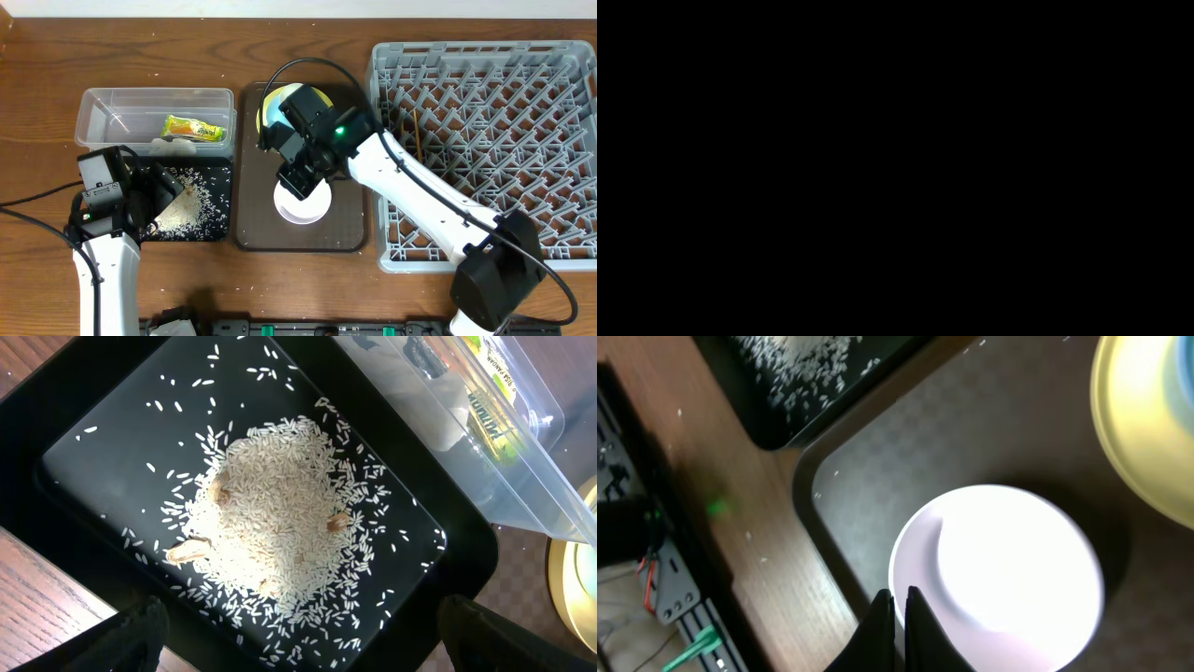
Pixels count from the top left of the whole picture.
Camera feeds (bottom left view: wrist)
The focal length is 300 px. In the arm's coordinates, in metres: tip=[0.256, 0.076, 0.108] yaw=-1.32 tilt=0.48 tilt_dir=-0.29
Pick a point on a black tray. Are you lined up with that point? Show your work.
Black tray: pixel (93, 439)
Spot straight below the gripper: (255, 547)
Gap right in the image ~ -0.097 m
Gap up in the image ~ 0.067 m
Image right, in the arm's axes = (cos(yaw), sin(yaw)) = (cos(-1.32), sin(-1.32)) = (0.248, -0.969)
Image up, in the arm's axes = (-sin(yaw), cos(yaw)) = (0.969, 0.248)
Move = gap right * image right + gap up * image up = -0.097 * (0.248, -0.969) + 0.067 * (0.969, 0.248) = (0.041, 0.111) m
New position = tip + move = (0.256, 0.076) + (0.041, 0.111) = (0.297, 0.187) m
Distance to move = sqrt(0.041**2 + 0.111**2) = 0.118 m
Lined up (within 0.02 m)? 0.118 >= 0.02, so no
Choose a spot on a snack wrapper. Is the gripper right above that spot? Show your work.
Snack wrapper: pixel (489, 401)
Spot straight below the gripper: (255, 547)
Gap right in the image ~ 0.095 m
Gap up in the image ~ 0.080 m
Image right, in the arm's axes = (cos(yaw), sin(yaw)) = (cos(-1.32), sin(-1.32)) = (0.248, -0.969)
Image up, in the arm's axes = (-sin(yaw), cos(yaw)) = (0.969, 0.248)
Move = gap right * image right + gap up * image up = 0.095 * (0.248, -0.969) + 0.080 * (0.969, 0.248) = (0.101, -0.072) m
New position = tip + move = (0.256, 0.076) + (0.101, -0.072) = (0.357, 0.004) m
Distance to move = sqrt(0.101**2 + (-0.072)**2) = 0.124 m
Lined up (within 0.02 m)? 0.124 >= 0.02, so no
